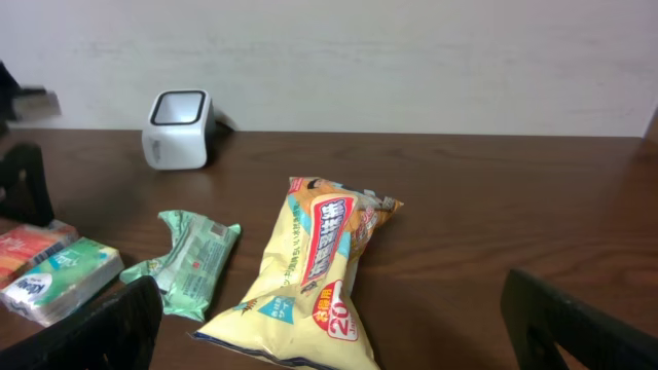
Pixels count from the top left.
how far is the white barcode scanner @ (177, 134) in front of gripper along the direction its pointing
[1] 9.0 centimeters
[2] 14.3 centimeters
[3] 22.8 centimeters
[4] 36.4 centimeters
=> 4
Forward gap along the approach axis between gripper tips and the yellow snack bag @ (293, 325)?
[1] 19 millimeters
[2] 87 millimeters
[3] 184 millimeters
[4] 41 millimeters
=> 2
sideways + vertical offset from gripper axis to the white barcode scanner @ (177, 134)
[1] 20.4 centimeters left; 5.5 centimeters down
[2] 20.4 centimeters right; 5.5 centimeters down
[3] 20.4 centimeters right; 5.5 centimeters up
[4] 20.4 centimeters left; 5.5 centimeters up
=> 1
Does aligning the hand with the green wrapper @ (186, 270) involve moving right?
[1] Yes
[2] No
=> 2
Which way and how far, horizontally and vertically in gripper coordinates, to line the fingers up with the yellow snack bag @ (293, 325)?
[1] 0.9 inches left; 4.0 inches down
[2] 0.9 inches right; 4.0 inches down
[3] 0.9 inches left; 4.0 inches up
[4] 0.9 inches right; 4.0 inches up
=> 1
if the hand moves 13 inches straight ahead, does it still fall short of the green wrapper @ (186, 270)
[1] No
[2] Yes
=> 1
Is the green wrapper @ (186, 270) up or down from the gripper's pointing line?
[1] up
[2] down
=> 2
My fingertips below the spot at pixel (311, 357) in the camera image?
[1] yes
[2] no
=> 2
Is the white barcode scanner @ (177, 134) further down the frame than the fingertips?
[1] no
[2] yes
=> 1
